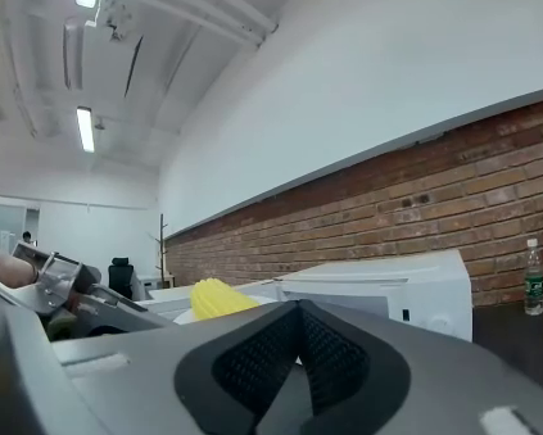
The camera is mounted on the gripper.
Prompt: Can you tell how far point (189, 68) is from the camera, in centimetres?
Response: The estimated depth of point (189, 68) from the camera is 185.6 centimetres.

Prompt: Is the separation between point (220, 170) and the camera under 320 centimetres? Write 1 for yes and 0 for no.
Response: 1

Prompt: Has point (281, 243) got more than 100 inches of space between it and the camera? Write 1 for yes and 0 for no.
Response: 0

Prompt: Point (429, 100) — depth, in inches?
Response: The distance between the lens and point (429, 100) is 18.8 inches.

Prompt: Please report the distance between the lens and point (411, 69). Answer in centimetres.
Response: The estimated depth of point (411, 69) from the camera is 51.0 centimetres.

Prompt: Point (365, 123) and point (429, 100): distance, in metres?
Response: The actual distance between point (365, 123) and point (429, 100) is close to 0.264 metres.

